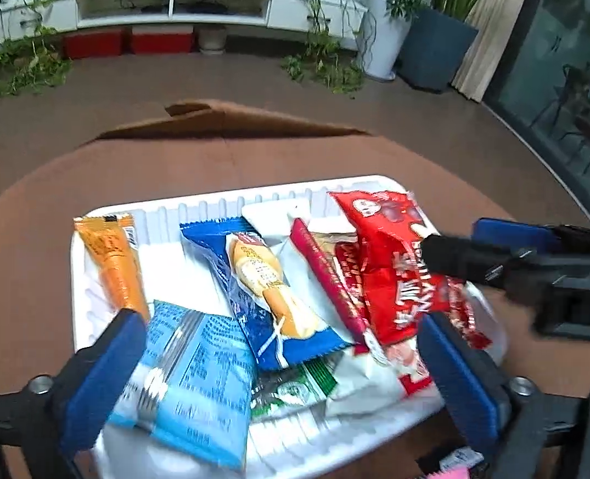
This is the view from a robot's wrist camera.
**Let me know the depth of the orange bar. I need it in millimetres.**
Approximately 175 mm

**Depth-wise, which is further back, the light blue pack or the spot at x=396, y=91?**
The spot at x=396, y=91

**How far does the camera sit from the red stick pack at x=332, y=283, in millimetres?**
Approximately 193 mm

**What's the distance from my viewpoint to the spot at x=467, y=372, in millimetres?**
Approximately 75 mm

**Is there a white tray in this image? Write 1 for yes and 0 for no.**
1

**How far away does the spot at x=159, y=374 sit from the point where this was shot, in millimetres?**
Approximately 130 mm

